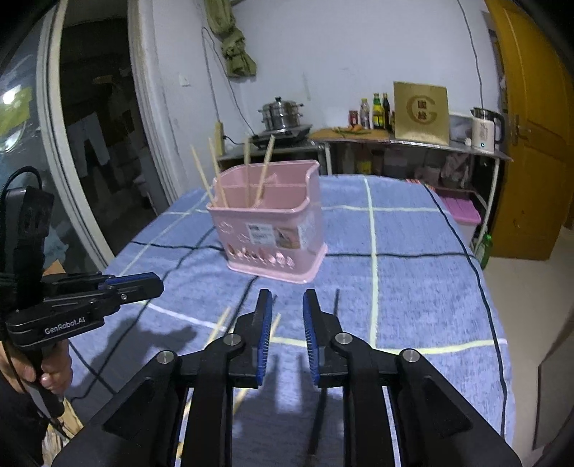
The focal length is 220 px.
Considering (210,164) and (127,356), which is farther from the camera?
(210,164)

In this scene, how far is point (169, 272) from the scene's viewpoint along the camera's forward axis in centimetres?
35.9

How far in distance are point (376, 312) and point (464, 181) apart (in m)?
1.465

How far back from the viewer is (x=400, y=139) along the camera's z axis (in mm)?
947

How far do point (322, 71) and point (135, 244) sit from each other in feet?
5.061

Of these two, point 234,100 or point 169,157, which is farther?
point 234,100

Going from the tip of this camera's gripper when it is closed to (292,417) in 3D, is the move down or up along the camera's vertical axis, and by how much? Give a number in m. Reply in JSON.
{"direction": "down", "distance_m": 0.123}

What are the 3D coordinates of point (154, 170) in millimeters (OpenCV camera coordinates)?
(-1139, -614, 1604)

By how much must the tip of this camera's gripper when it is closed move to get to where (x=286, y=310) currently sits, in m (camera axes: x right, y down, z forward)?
(0.000, 0.049, 0.132)

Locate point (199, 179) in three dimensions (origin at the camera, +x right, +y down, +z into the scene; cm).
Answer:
(-54.6, -38.8, 128.7)

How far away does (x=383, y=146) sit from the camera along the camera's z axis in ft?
4.109

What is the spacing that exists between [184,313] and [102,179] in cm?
354.0

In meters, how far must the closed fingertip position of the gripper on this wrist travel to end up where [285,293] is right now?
0.160

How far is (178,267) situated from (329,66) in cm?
156.7

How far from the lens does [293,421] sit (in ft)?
0.492

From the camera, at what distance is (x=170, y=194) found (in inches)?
50.54

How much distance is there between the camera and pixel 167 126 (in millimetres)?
1021

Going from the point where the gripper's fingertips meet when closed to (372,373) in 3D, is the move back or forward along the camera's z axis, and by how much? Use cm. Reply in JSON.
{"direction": "back", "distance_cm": 7.1}

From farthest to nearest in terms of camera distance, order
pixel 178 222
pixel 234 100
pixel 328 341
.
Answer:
pixel 234 100, pixel 178 222, pixel 328 341

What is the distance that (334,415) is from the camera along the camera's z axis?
148 millimetres

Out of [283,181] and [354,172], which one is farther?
[354,172]

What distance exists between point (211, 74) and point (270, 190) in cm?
145.7

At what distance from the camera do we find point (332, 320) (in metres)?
0.094

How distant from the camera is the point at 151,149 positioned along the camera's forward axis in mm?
1144

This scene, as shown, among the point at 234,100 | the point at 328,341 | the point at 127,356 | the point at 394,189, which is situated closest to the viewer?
the point at 328,341

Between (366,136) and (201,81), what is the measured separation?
1.100 m

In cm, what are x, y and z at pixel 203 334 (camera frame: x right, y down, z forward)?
(-10.4, 11.7, 24.8)
